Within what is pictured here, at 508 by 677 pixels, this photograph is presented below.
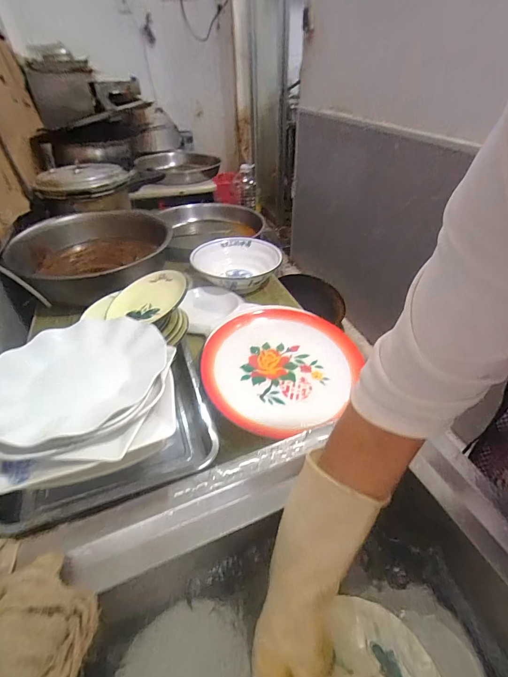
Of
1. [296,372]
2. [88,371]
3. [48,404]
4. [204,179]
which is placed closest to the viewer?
[48,404]

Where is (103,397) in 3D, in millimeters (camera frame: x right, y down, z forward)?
(-176, 69, 382)

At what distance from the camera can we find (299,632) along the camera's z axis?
0.307 m

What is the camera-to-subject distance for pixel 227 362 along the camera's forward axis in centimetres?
56.6

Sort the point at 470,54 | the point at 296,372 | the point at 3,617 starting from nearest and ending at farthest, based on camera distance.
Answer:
the point at 3,617
the point at 296,372
the point at 470,54

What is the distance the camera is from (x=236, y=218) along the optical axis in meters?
1.239

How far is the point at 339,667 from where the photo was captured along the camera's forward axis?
13.25 inches

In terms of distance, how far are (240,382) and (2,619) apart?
1.204 ft

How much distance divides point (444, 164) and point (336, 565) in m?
1.375

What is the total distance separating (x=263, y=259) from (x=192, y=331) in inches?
13.57

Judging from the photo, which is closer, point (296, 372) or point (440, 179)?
point (296, 372)

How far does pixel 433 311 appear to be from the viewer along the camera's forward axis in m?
0.221

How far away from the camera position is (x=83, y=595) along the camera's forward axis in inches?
12.03

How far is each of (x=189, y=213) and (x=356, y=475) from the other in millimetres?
1164

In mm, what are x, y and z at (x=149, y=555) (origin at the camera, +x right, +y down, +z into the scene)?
(-106, 221, 334)

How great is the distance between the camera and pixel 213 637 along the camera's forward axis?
0.361 meters

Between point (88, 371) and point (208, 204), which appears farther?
point (208, 204)

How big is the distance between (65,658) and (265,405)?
1.112 feet

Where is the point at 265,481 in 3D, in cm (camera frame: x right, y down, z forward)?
(1.3, 16.9, 38.8)

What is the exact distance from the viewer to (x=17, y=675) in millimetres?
251

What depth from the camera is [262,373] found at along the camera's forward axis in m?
0.562

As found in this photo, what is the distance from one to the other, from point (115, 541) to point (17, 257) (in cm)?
78.6
